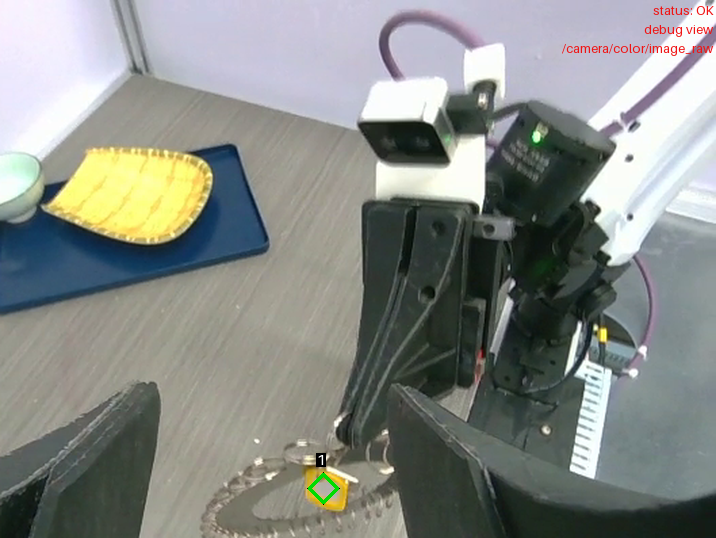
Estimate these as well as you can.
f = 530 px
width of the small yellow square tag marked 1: 22 mm
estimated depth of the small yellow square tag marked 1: 265 mm
